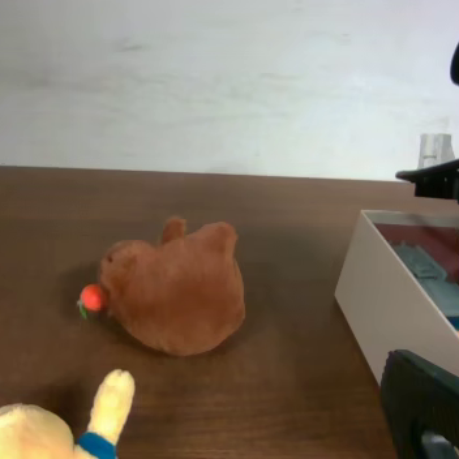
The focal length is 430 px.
1. How far ahead of the fingertips is the yellow plush toy at (x=25, y=433), measured along the gripper's pointing direction? (in centimeters) Answer in JSON.
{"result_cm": 6.3}
2. Find the gripper displacement, left-right and up-down in the camera view, that aligns it with the yellow plush toy at (x=25, y=433). (in centimeters) Answer in JSON. Use signs: + is left and up.
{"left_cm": 7.4, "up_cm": -10.3}
3. How far is the brown plush toy at (x=171, y=283) laterally from where the fingertips are? (in centimeters) Answer in JSON. Use signs: + is left.
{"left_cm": 0.9}
4. How far does the camera sit from the brown plush toy at (x=171, y=283)? (in centimeters) Answer in JSON.
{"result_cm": 29.8}
